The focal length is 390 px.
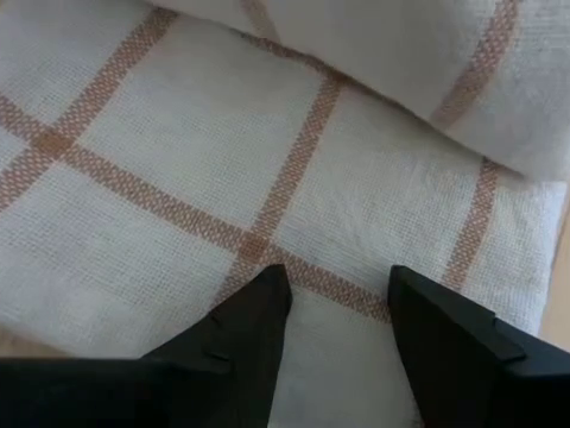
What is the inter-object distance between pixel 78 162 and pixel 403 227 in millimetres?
93

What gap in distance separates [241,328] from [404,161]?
7.4cm

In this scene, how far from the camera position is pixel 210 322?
0.07 metres

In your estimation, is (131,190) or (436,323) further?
(131,190)

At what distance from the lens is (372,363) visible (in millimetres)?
102

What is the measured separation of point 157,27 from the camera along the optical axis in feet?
0.38

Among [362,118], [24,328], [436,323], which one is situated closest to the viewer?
[436,323]

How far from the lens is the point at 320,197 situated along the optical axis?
0.11 m

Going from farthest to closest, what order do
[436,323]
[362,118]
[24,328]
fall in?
[362,118], [24,328], [436,323]

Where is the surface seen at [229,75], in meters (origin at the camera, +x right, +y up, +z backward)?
(-0.017, 0.042, -0.116)

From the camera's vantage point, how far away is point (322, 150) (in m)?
0.11

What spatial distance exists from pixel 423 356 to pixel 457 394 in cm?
1.4

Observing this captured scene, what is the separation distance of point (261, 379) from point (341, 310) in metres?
0.04

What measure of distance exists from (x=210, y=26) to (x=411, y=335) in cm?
10.5

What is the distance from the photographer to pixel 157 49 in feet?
0.38

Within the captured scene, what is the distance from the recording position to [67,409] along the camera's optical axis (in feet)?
0.12

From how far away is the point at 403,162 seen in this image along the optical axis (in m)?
0.12

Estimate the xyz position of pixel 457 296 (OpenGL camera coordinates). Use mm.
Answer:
(37, -18, -81)

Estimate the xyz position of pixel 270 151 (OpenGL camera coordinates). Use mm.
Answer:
(-4, 18, -112)

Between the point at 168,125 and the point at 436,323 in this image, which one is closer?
the point at 436,323

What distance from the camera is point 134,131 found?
4.28 inches

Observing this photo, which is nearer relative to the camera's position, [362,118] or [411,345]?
[411,345]

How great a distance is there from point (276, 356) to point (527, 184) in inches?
3.65
